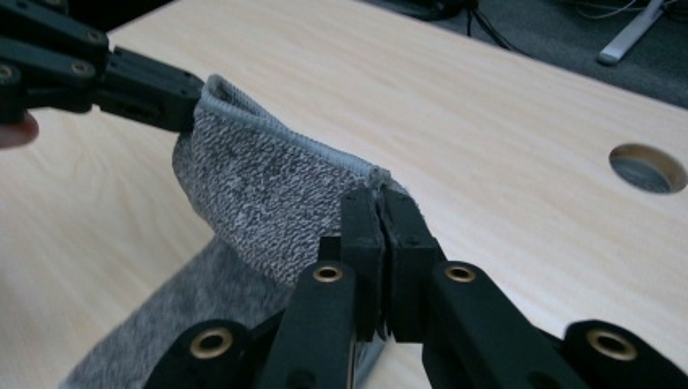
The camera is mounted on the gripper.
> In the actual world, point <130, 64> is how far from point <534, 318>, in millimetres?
243 millimetres.
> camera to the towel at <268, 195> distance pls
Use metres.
0.133 metres.
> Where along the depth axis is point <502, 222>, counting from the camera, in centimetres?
24.1 centimetres.
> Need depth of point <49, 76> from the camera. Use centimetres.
12.9 centimetres.
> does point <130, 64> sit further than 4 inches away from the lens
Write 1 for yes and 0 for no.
1
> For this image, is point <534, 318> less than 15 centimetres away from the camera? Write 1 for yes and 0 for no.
0
